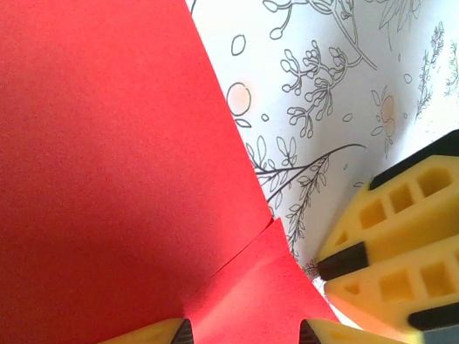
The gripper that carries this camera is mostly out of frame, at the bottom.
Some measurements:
| the red sheet seen at (110, 193) camera distance | 2.9 inches |
| left/right shift for the paper seen at (339, 87) | 1.4 inches right |
| left-right and up-down from the tool axis to the red sheet seen at (110, 193) | 1.2 inches left; 1.7 inches up |
